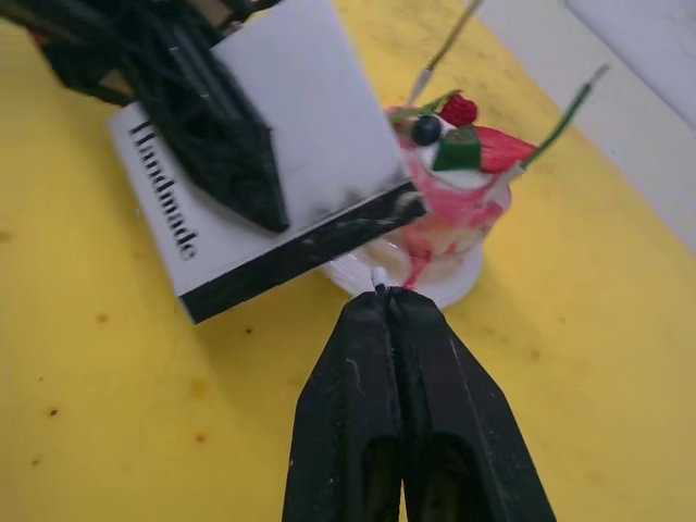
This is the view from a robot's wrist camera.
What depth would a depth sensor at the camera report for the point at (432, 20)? roughly 17.2 inches
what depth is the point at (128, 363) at roughly 6.9 inches
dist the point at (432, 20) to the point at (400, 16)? roughly 1.6 inches
